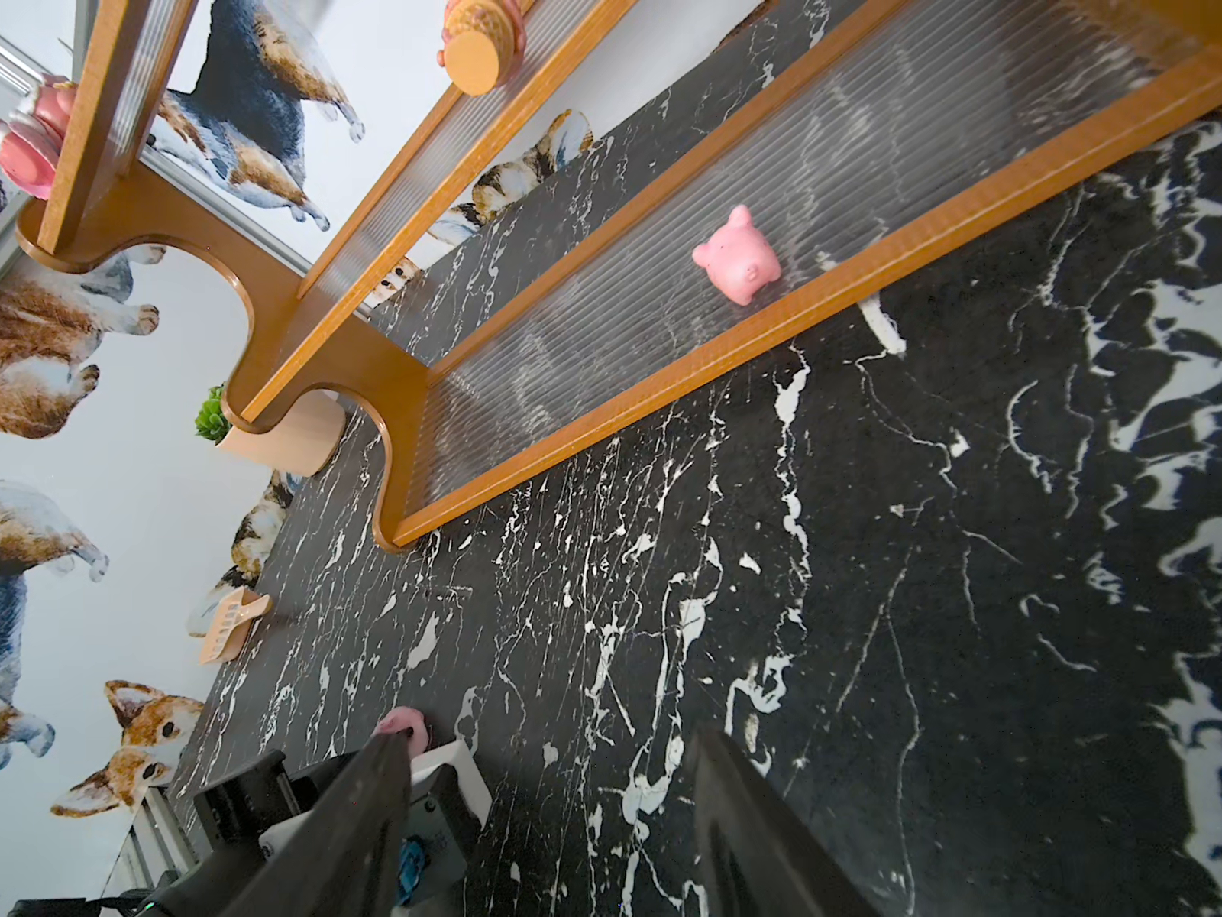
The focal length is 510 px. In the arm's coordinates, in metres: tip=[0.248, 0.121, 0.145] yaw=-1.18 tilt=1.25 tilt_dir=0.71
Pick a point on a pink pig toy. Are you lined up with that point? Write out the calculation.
Pink pig toy: at (737, 256)
Spot straight below the gripper: (827, 821)
Offset right in the image ~ 0.042 m, after correcting for the viewing angle (in raw pixels, the point is left of the landing spot)
Offset up in the image ~ 0.213 m
Image right, in the arm's axes = (cos(yaw), sin(yaw)) = (cos(-1.18), sin(-1.18)) = (0.381, -0.925)
Image up, in the arm's axes = (-sin(yaw), cos(yaw)) = (0.925, 0.381)
Move = offset right * image right + offset up * image up = 0.042 * (0.381, -0.925) + 0.213 * (0.925, 0.381) = (0.213, 0.042) m
New position = tip + move = (0.248, 0.121) + (0.213, 0.042) = (0.461, 0.163) m
Distance to move = sqrt(0.213**2 + 0.042**2) = 0.217 m
Lined up (within 0.02 m)? 0.217 >= 0.02, so no
